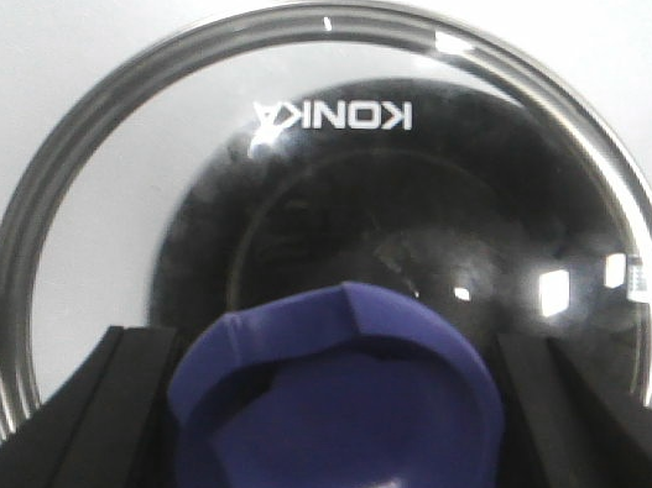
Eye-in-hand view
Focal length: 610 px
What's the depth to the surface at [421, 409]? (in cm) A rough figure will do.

10cm

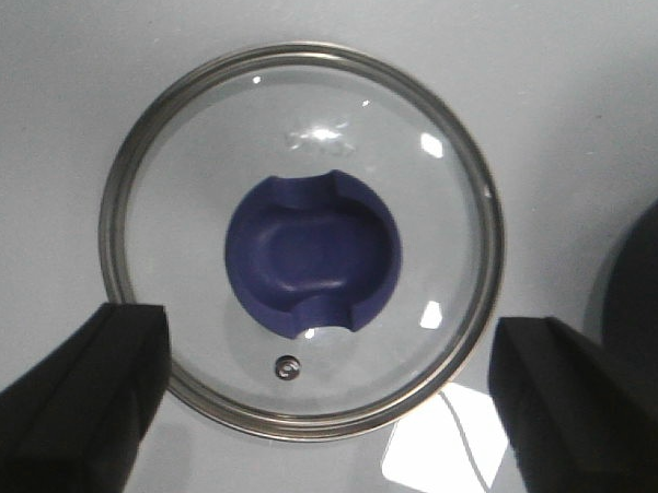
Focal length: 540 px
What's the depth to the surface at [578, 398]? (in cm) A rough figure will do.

8cm

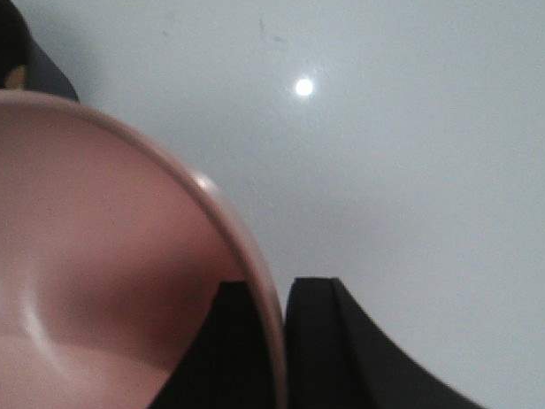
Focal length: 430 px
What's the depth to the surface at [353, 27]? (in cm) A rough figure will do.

34cm

